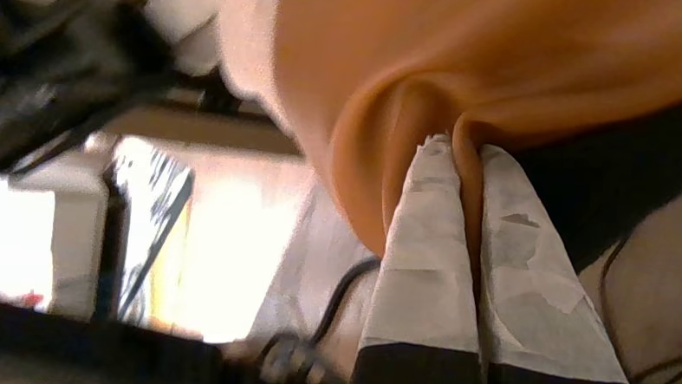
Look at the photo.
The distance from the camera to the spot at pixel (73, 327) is 64.8 centimetres.
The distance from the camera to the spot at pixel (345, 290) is 143.3 centimetres.
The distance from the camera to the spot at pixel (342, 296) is 143.9 centimetres.
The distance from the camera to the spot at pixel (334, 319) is 145.3 centimetres.
